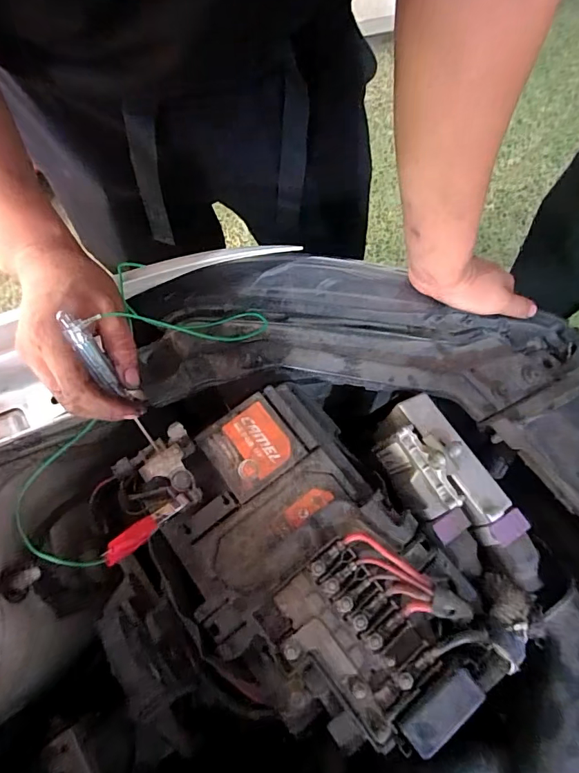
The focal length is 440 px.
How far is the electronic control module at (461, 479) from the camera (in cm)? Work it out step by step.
Edge pixels: (396, 405), (507, 546)
Real span ≈ 16.8 cm
Span in pixels = √((507 - 396)² + (546 - 405)²) = 179 px
Distance from the camera = focal length · real span / span in pixels = 440 · 16.8 / 179 = 41.3 cm
